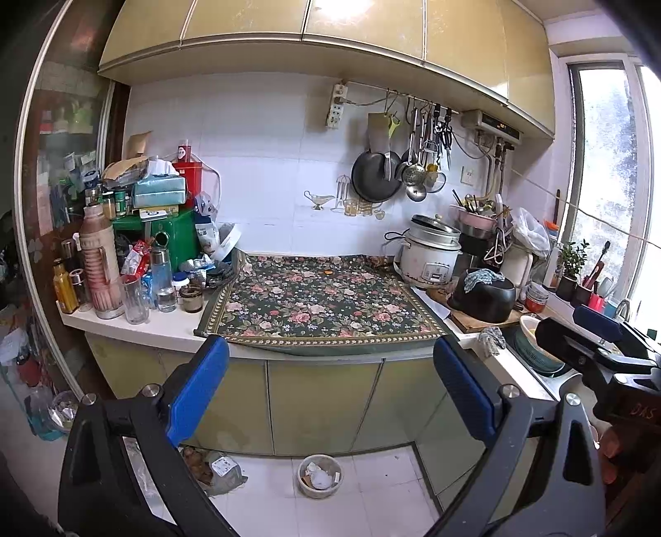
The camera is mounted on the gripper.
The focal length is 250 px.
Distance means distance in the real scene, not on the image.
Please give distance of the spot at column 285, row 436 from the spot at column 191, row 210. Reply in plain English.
90.1 cm or so.

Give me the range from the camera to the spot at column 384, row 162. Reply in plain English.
91.2 cm or so.

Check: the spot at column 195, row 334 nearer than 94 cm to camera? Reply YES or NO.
YES

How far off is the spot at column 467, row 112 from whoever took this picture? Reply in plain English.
Close to 88.8 cm.

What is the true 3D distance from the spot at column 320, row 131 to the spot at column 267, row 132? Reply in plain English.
Roughly 21.2 cm in a straight line.

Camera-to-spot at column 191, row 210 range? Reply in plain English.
Maybe 80.3 cm.

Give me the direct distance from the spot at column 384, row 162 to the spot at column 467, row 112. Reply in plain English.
My estimate is 52.6 cm.

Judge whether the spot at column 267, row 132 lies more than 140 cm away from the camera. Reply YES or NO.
NO

